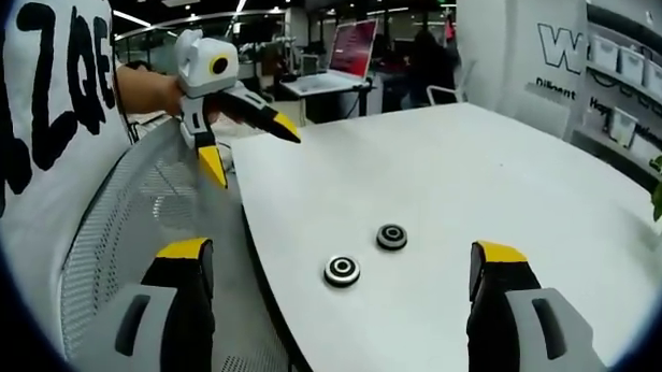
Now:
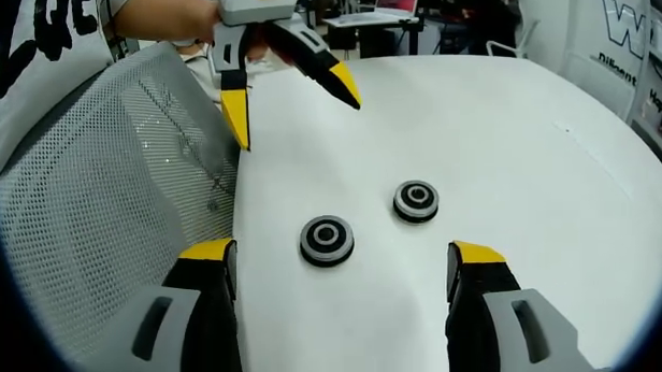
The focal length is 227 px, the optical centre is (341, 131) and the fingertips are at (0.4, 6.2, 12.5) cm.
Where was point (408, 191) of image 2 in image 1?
[386, 231]
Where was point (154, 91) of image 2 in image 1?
[167, 170]
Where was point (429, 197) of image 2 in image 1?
[400, 233]
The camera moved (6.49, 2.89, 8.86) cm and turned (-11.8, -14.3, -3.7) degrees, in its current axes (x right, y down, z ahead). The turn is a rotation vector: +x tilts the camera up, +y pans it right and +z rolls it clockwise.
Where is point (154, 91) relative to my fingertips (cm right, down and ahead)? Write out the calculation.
In image 1: (167, 170)
Lens distortion: too large to triangulate
Estimated depth ≈ 18.3 cm
Right of the camera ≈ -20.5 cm
Down from the camera ≈ -4.3 cm
Offset = (right, down, depth) - fingertips = (-20.5, -4.3, 18.3) - (0.4, 6.2, 12.5) = (-20.9, -10.5, 5.8) cm
If I closed now, would that point be between the fingertips? no
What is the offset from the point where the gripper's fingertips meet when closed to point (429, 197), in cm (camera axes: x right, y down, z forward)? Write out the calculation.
In image 1: (400, 233)
Lens distortion: small
With the camera's turn undone = (400, 233) rotated by (11.8, 14.3, 3.7) degrees = (453, 193)
Disparity in x = 453 - 429 = 24 px
Pixels from centre = 453 - 341 = 112 px
Depth = (focal length * move right - pixels from centre * move ahead) / disparity = (227 * 6.49 - 112 * 8.86) / 24 = (1473.23 - 992.32) / 24 = 480.91 / 24 = 20.0 cm
Right of the camera ≈ 8.3 cm
Down from the camera ≈ 6.3 cm
Offset = (right, down, depth) - fingertips = (8.3, 6.3, 20.0) - (0.4, 6.2, 12.5) = (7.9, 0.1, 7.5) cm
If I closed now, would that point be between the fingertips? no
